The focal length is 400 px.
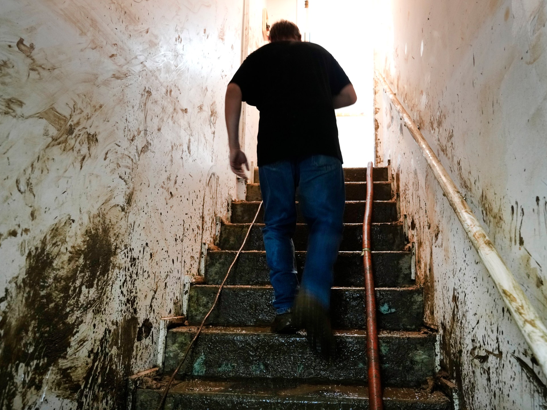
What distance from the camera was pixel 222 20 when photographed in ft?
9.54

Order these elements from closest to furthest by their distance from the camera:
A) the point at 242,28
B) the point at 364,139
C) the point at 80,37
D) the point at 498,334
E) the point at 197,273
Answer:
the point at 498,334 → the point at 80,37 → the point at 197,273 → the point at 242,28 → the point at 364,139

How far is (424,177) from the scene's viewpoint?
6.16ft

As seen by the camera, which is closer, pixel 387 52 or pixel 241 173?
pixel 241 173

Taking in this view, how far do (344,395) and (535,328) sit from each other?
0.86 metres

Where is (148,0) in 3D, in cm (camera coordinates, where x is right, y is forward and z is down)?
(-50, 167, -83)

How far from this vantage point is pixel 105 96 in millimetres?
1371

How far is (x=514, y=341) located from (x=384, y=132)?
2733 millimetres

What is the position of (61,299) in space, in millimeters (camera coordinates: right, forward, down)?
(-578, 1149, 260)

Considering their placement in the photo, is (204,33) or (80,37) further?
(204,33)

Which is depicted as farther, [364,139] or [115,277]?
[364,139]

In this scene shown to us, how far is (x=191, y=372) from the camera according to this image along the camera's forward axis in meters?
1.69

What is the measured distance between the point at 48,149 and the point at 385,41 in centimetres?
281

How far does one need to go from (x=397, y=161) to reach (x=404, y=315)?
4.09 ft

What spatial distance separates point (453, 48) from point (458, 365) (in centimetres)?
113

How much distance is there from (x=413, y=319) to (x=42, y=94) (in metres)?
1.63

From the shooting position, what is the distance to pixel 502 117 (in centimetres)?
100

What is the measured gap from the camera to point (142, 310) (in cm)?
161

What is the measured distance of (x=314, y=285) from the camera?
4.91 feet

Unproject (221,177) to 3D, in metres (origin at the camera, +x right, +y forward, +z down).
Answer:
(-0.35, 2.81, -0.19)

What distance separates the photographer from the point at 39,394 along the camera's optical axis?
1.08 m

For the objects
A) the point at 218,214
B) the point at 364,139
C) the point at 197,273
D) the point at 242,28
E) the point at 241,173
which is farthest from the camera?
the point at 364,139

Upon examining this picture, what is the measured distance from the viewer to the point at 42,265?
1074 mm
